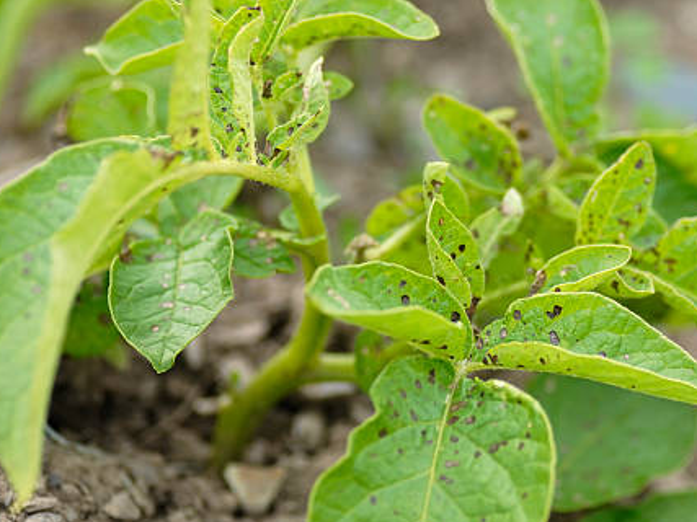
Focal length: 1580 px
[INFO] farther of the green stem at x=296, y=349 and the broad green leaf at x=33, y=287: The green stem
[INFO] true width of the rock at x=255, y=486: 1.2 centimetres
